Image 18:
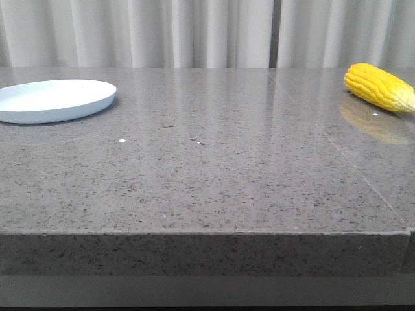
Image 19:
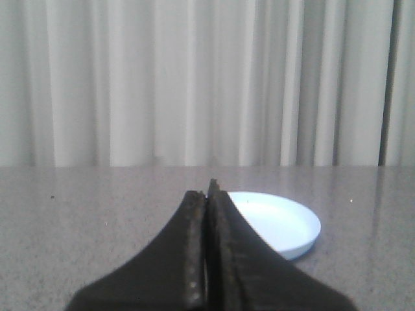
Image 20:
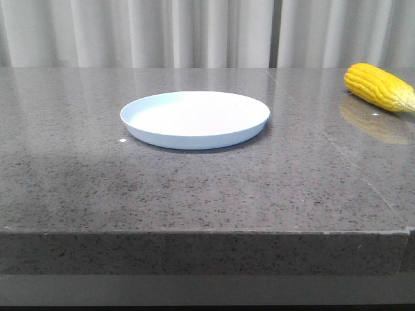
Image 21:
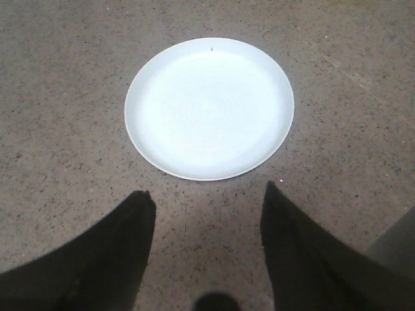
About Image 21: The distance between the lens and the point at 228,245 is 29.4 cm.
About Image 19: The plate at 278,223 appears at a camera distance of 45.0 cm.
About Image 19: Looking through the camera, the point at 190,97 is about 74.0 cm away.
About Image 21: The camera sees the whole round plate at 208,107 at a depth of 36.0 cm.
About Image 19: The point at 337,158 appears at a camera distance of 82.0 cm.
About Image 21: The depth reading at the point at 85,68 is 40.5 cm.
